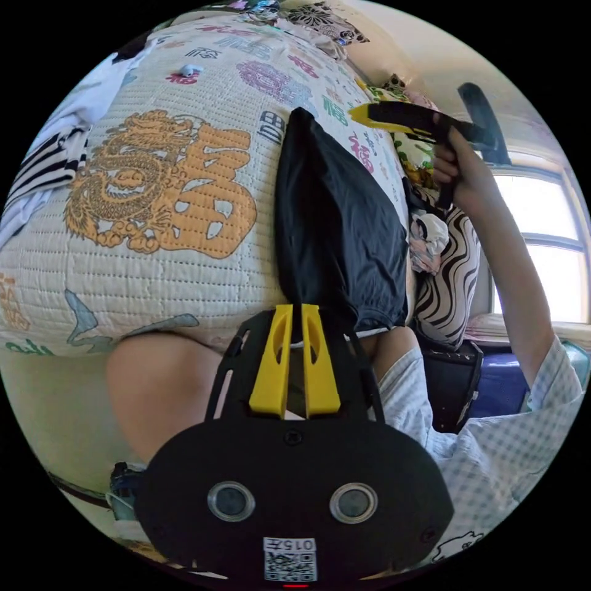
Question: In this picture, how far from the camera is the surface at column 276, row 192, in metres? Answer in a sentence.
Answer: Seen from the camera, the surface at column 276, row 192 lies at a depth of 0.166 metres.

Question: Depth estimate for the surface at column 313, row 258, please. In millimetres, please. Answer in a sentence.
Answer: Relative to the camera, the surface at column 313, row 258 sits at a depth of 188 millimetres.

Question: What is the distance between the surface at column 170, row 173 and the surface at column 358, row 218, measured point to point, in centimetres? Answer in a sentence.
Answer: Between the surface at column 170, row 173 and the surface at column 358, row 218, the distance is 27.3 centimetres.

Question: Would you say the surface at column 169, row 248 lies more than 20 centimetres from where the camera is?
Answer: No

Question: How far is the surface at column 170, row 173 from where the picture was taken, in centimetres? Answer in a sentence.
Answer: The surface at column 170, row 173 has a depth from the camera of 9.8 centimetres.

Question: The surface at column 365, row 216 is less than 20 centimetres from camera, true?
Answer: No

